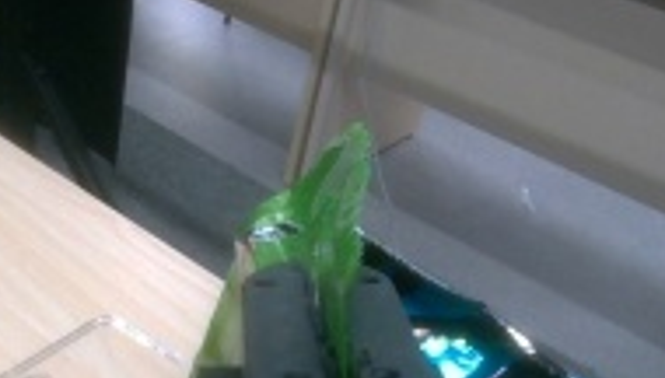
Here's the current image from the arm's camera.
Estimate the real-world distance between the spot at pixel <92, 327> and the spot at pixel <124, 43>. A rough figure will do. Answer in a sentence. Answer: The estimated distance from the spot at pixel <124, 43> to the spot at pixel <92, 327> is 113 cm.
Estimate the real-world distance between the spot at pixel <204, 145> and the spot at pixel <474, 26>. A rough figure will do. Answer in a sentence. Answer: The estimated distance from the spot at pixel <474, 26> to the spot at pixel <204, 145> is 75 cm.
Estimate the real-world distance between the spot at pixel <596, 75> and the spot at pixel <484, 232>. A rough figure will do. Answer in a sentence. Answer: The estimated distance from the spot at pixel <484, 232> to the spot at pixel <596, 75> is 56 cm.
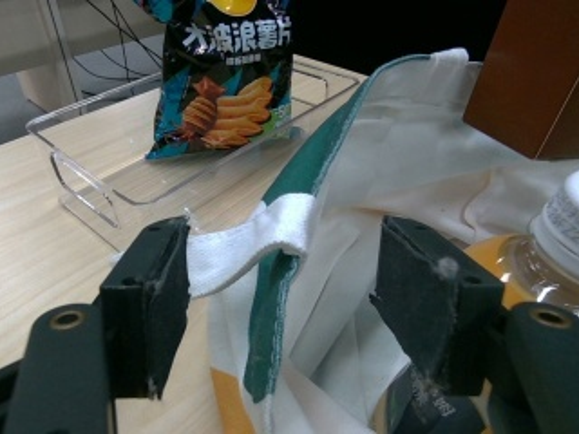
Estimate the real-world distance between the spot at pixel <210, 44> and the spot at pixel <169, 324>. A rough figure will do. Answer in a sentence. Answer: The estimated distance from the spot at pixel <169, 324> to the spot at pixel <210, 44> is 28 cm.
Estimate the real-world distance between the spot at pixel <207, 138> and the spot at pixel <136, 301>. A rough figure will do. Answer in a sentence. Answer: The estimated distance from the spot at pixel <136, 301> to the spot at pixel <207, 138> is 31 cm.
Estimate the real-world distance between the spot at pixel <424, 183> and the spot at pixel <440, 120>. A rough figure will do. Answer in a sentence. Answer: The estimated distance from the spot at pixel <440, 120> to the spot at pixel <424, 183> is 5 cm.
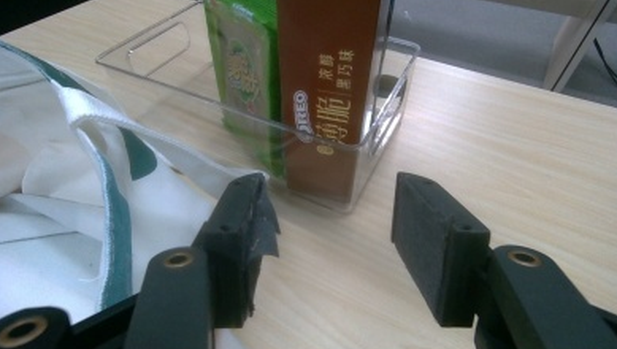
Estimate the real-world distance between the spot at pixel <27, 118> and the spot at pixel <549, 100>. A rough figure will do. Answer in a sentence. Answer: The estimated distance from the spot at pixel <549, 100> to the spot at pixel <27, 118> is 50 cm.
Estimate the real-world distance between the spot at pixel <322, 48> and the spot at pixel <48, 232>. A rough figure will do. Answer in a sentence. Answer: The estimated distance from the spot at pixel <48, 232> to the spot at pixel <322, 48> is 25 cm.
Estimate the real-world distance between the spot at pixel <183, 75> and the spot at pixel <327, 134>. A rough figure will do. Answer in a sentence. Answer: The estimated distance from the spot at pixel <327, 134> to the spot at pixel <183, 75> is 27 cm.
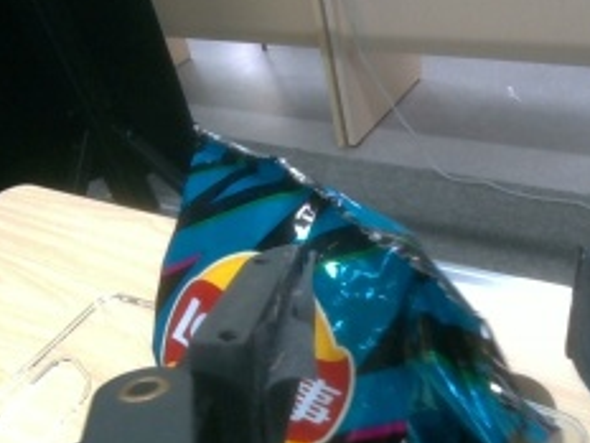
Estimate the real-world distance between the spot at pixel <548, 263> and the spot at pixel <382, 146>. A rough figure will do. Answer in a sentence. Answer: The estimated distance from the spot at pixel <382, 146> to the spot at pixel <548, 263> is 70 cm.
Estimate the real-world distance between the spot at pixel <497, 98> and the spot at pixel <354, 220>. A rough figure will do. Answer in a sentence. Answer: The estimated distance from the spot at pixel <354, 220> to the spot at pixel <497, 98> is 191 cm.
Estimate the real-world distance between the spot at pixel <118, 316> and the spot at pixel <26, 151>. A rough figure will do. Answer in a sentence. Answer: The estimated distance from the spot at pixel <26, 151> to the spot at pixel <118, 316> is 120 cm.
